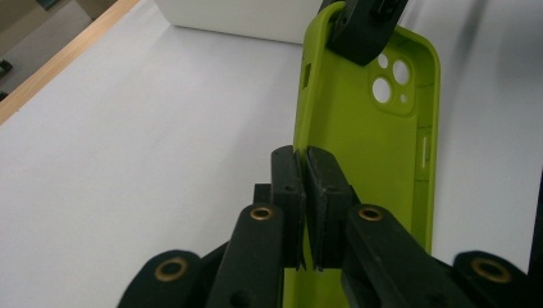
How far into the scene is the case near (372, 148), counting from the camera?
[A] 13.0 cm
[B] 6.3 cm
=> [A]
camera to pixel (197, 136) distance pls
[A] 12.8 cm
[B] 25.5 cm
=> [B]
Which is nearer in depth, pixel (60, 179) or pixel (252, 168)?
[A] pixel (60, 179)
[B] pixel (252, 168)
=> [B]
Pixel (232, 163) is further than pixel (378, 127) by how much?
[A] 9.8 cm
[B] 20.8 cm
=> [A]
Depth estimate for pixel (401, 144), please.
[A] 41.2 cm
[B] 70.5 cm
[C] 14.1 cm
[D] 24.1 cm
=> [C]
